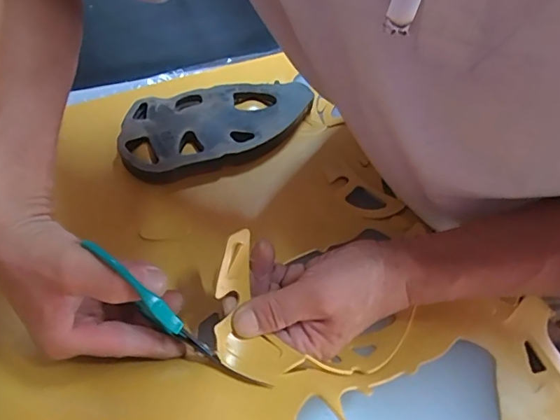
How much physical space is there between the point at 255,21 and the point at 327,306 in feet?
1.788

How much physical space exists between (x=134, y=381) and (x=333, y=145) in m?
0.328

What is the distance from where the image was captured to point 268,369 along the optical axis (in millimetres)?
314

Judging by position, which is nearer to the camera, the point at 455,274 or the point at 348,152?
the point at 455,274

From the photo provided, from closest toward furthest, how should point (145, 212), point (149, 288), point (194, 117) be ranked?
point (149, 288)
point (145, 212)
point (194, 117)

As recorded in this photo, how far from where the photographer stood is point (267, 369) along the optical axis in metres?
0.313

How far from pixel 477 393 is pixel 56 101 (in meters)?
0.400

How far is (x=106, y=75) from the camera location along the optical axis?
2.100 ft

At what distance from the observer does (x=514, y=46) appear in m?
0.249

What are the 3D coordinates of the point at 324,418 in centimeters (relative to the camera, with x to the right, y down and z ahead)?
(3.2, 15.4, 35.6)

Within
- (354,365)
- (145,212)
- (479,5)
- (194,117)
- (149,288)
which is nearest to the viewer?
(479,5)

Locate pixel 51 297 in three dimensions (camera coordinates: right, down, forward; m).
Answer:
(-0.142, 0.055, 0.281)

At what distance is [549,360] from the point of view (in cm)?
40.7

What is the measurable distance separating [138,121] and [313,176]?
0.197 metres

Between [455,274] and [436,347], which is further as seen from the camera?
[436,347]

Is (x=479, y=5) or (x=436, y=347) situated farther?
(x=436, y=347)

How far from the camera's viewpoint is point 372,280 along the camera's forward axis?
0.329 m

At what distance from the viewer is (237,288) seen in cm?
33.2

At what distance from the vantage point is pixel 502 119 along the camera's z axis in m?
0.281

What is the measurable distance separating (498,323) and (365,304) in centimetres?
15.6

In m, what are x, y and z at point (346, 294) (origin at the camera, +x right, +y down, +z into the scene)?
(0.044, 0.056, 0.322)

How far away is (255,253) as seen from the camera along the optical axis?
0.345 m

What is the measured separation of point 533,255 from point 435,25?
166 millimetres
